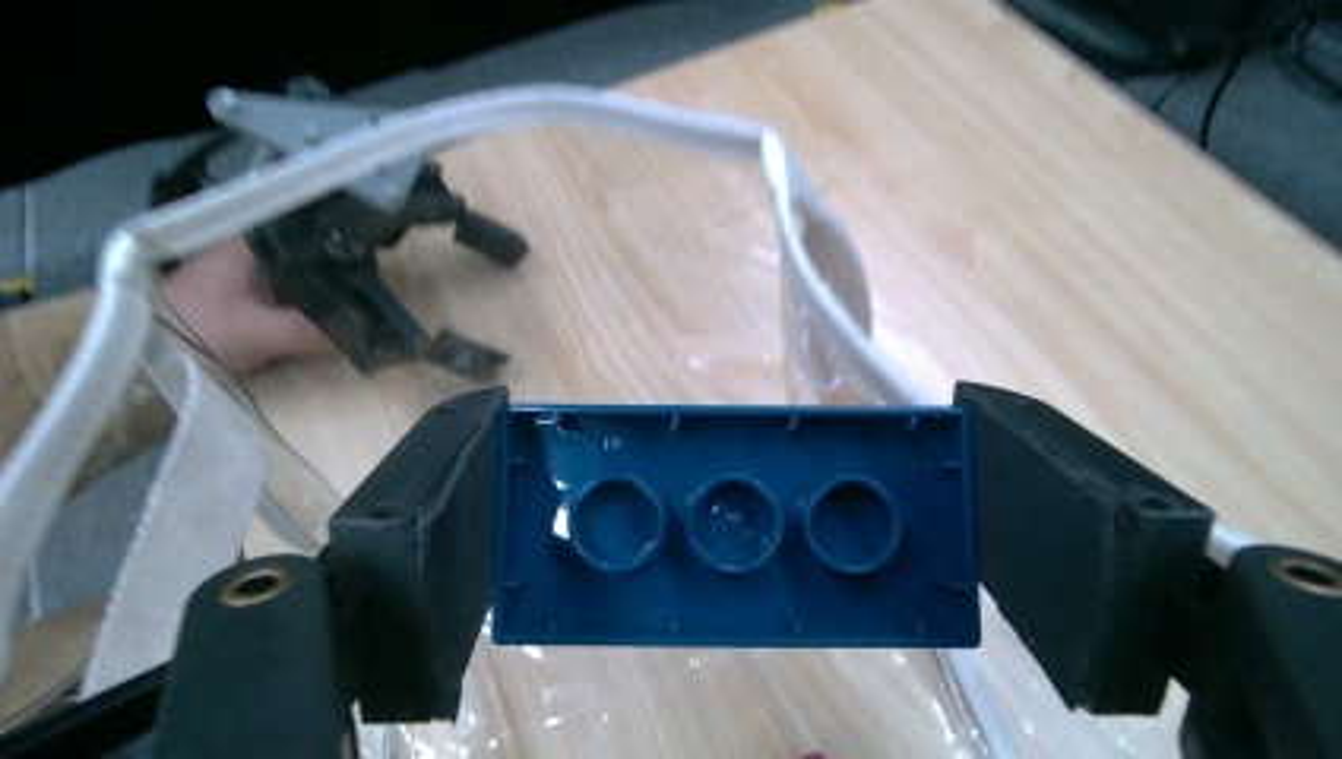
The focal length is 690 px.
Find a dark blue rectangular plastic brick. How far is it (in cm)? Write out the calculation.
Pixel: (713, 526)
Edge pixels: (502, 524), (973, 528)
Apparent size = √((973 - 502)² + (528 - 524)²) = 471 px
Physical size ≈ 6.1 cm
Distance = focal length · physical size / apparent size = 690 · 6.1 / 471 = 8.9 cm
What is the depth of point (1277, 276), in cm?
38.4
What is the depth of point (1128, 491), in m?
0.07
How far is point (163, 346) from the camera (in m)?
0.17
